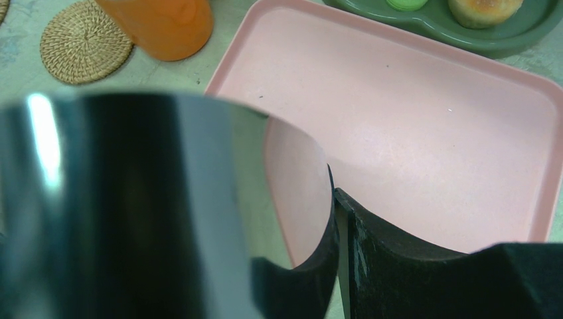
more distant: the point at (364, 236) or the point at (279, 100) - the point at (279, 100)
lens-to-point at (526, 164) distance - 24 cm
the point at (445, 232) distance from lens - 23 cm
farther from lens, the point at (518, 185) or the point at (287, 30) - the point at (287, 30)
